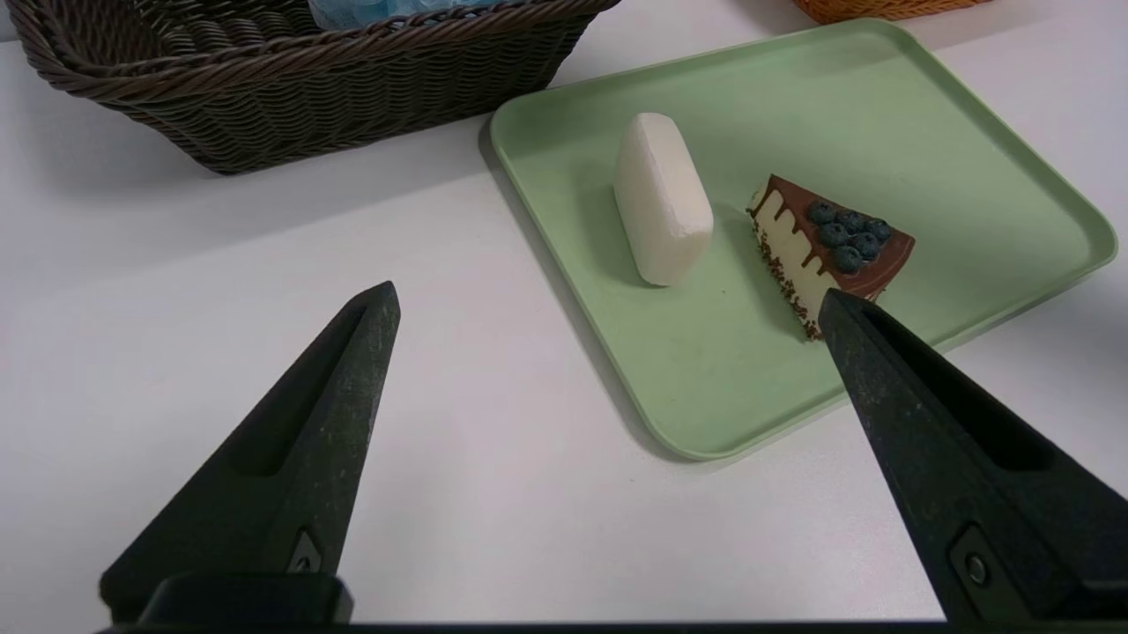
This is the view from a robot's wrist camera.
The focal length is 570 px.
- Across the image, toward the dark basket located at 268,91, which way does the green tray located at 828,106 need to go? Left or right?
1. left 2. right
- 1
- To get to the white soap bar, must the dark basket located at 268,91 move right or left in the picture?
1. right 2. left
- 1
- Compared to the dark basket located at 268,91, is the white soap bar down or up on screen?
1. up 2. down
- 2
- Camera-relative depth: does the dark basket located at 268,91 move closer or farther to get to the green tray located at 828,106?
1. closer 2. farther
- 2
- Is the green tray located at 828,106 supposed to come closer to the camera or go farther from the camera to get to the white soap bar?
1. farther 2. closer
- 2
